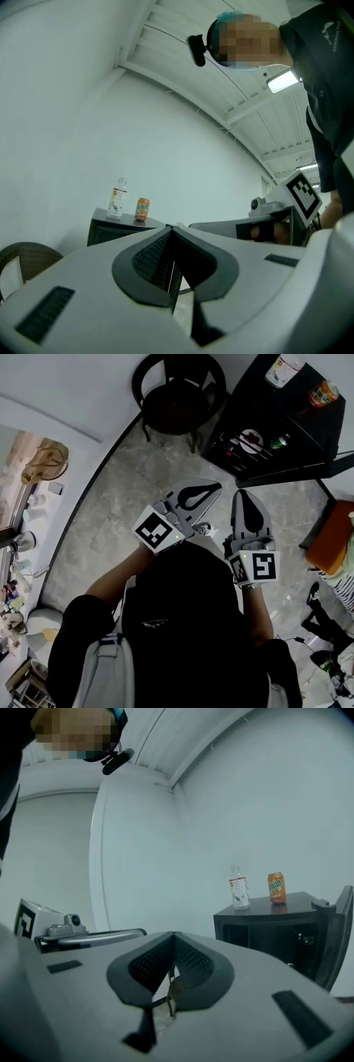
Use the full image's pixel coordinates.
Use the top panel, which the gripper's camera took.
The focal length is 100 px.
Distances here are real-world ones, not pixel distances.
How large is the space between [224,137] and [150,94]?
1.562 meters

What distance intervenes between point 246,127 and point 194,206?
2024 mm

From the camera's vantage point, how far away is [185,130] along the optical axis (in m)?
1.397

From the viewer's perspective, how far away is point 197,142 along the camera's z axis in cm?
147.8

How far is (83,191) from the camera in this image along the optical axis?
2.187 feet

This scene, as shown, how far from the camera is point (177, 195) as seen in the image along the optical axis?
1.146 m

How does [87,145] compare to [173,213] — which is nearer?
[87,145]

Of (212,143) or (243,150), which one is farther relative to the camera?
(243,150)

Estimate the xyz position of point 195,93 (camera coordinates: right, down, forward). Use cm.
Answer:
(32.8, -137.1, 144.3)

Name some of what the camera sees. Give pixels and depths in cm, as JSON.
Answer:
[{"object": "bottle", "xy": [117, 198], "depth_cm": 39.6}]

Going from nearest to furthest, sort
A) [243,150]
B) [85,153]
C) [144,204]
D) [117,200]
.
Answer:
[117,200] → [144,204] → [85,153] → [243,150]

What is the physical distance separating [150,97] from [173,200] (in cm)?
137.2

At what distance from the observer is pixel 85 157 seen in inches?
27.90

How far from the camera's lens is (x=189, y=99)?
4.698 ft

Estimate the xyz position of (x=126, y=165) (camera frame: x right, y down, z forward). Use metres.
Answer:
(-0.469, -0.106, 0.905)

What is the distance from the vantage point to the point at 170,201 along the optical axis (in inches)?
42.88

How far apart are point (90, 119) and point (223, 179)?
76.34 inches

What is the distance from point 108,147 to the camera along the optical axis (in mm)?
837
